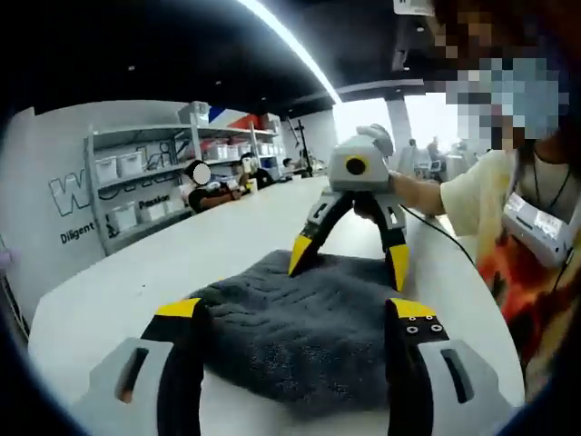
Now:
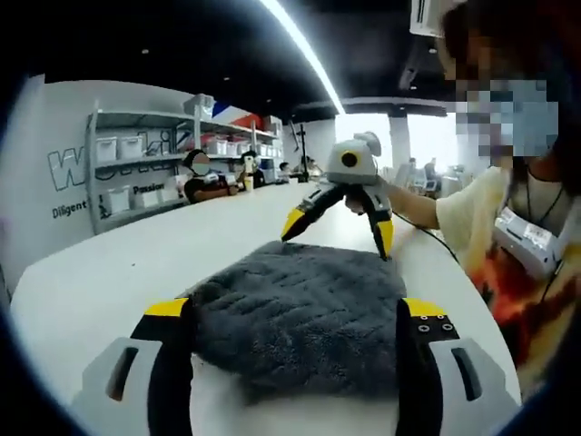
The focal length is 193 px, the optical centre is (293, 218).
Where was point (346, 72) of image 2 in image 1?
[338, 61]
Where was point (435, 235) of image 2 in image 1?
[442, 228]
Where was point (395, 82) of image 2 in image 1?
[387, 65]
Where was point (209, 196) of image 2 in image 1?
[214, 203]
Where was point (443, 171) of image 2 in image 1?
[446, 150]
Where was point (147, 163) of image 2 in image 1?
[149, 177]
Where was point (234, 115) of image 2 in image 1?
[231, 118]
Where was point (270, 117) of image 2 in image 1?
[268, 115]
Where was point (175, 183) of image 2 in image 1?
[180, 192]
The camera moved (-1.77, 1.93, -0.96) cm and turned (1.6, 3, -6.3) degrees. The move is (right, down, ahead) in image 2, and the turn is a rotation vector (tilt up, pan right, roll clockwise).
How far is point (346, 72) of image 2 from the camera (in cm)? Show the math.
In image 1: (338, 61)
Lens distortion: too large to triangulate
Depth ≈ 302.5 cm
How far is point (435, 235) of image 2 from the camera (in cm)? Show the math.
In image 1: (442, 228)
Lens distortion: too large to triangulate
Depth ≈ 34.3 cm
